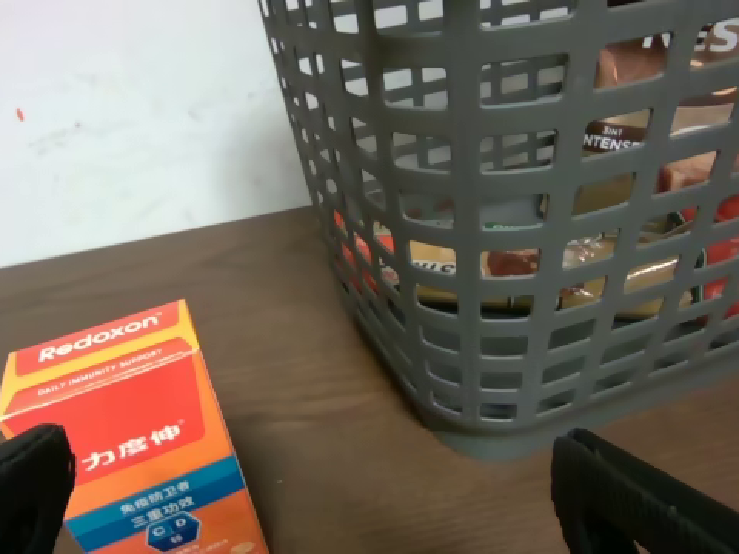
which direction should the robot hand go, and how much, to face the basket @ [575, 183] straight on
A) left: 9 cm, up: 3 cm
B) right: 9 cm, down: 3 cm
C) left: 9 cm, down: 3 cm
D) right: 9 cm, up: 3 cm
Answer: D
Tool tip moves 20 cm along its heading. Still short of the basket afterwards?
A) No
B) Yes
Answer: A
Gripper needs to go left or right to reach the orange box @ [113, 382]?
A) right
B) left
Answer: B
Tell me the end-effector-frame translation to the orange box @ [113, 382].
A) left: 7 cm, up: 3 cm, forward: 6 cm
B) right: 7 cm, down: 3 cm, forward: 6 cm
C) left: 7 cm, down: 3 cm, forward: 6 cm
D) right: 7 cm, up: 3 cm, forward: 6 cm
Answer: C
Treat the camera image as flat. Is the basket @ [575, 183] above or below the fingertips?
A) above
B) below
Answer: A
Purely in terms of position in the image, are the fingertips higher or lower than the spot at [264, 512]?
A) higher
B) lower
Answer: A
